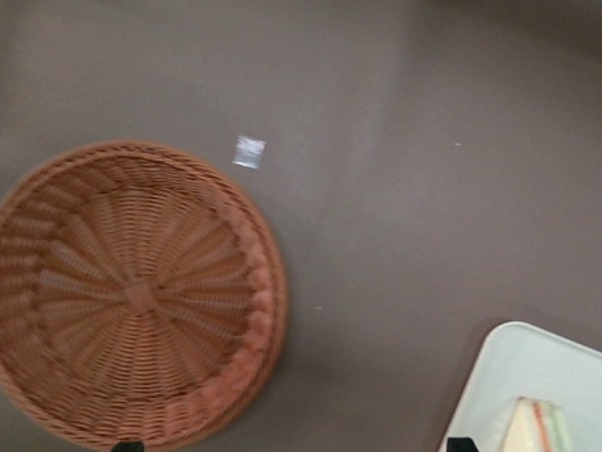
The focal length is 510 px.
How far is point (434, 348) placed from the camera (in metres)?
0.524

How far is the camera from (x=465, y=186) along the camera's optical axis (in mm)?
530

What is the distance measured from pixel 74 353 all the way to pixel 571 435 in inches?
20.73

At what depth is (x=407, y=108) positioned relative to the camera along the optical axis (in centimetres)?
53.6

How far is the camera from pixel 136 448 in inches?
5.51

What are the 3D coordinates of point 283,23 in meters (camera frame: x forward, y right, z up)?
(0.544, -0.017, 0.209)

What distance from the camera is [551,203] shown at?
0.526m

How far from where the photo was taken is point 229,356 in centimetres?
51.5

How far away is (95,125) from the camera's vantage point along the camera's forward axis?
54.7 centimetres

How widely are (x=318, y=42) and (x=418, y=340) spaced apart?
1.074 feet

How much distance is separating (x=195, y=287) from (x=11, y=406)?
0.769ft

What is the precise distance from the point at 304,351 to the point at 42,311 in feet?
0.888

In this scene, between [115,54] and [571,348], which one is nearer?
[571,348]

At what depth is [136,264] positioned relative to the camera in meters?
0.530

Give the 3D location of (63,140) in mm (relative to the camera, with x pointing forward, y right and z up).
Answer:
(548, -244, 88)

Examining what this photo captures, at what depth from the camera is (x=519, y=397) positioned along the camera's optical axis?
0.515 m

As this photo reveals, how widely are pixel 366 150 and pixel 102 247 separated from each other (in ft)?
0.949

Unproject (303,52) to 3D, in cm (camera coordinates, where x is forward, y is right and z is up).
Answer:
(54.2, 0.4, 17.9)

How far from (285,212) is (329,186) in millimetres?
54
